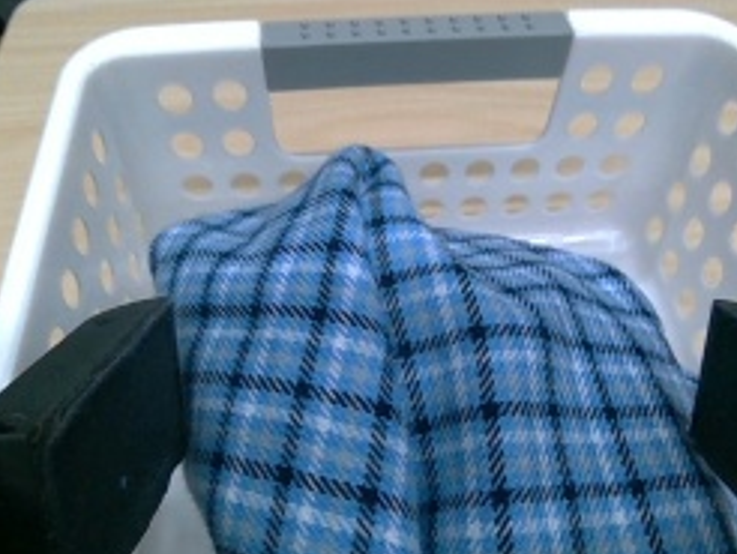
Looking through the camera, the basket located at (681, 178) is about 190 mm away.
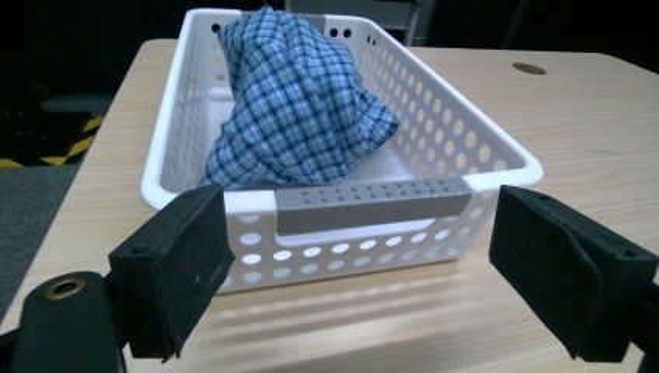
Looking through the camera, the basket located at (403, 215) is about 135 mm away.
